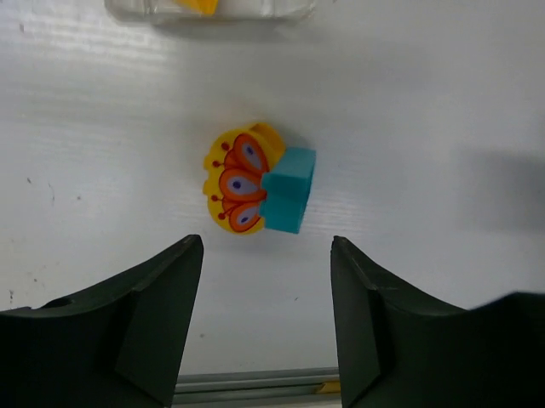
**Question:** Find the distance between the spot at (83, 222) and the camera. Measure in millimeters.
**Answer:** roughly 218 mm

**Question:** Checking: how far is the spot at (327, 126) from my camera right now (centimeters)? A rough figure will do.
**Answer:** roughly 22 cm

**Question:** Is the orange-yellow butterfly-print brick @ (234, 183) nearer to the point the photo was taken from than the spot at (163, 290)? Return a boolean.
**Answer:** false

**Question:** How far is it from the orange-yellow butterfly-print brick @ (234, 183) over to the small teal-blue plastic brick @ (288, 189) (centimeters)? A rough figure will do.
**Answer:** roughly 4 cm

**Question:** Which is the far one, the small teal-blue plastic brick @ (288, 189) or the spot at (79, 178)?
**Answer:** the spot at (79, 178)

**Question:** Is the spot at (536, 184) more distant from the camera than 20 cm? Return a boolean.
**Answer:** true

